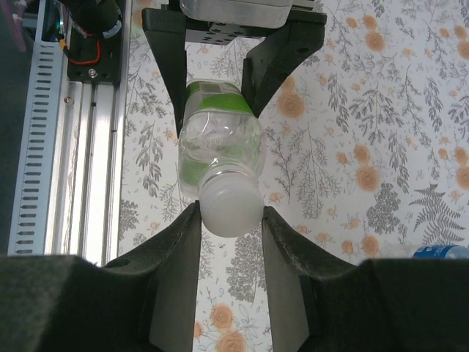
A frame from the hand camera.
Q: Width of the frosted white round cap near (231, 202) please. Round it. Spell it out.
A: Three centimetres.
